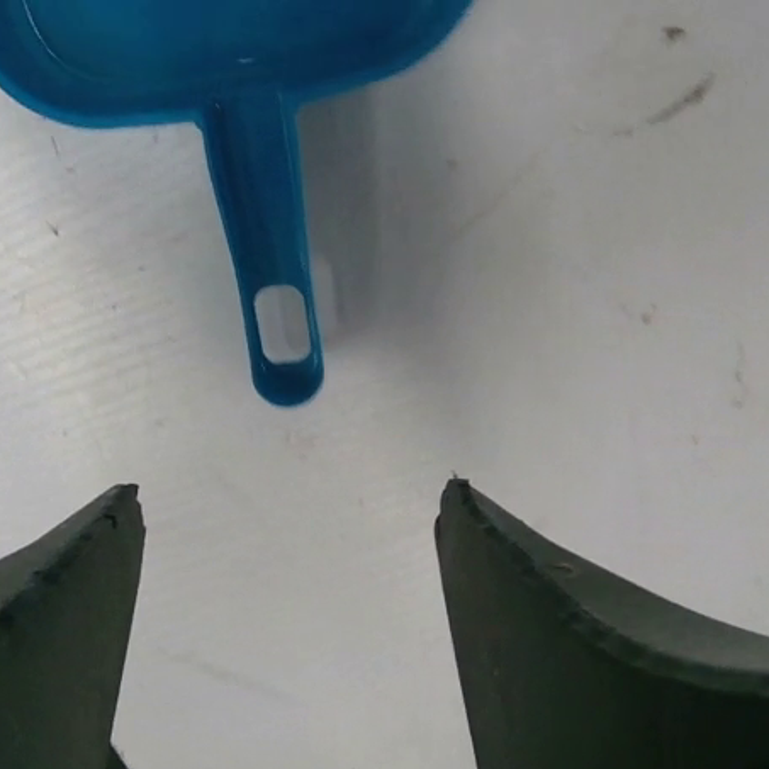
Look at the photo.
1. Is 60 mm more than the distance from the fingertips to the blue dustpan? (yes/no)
No.
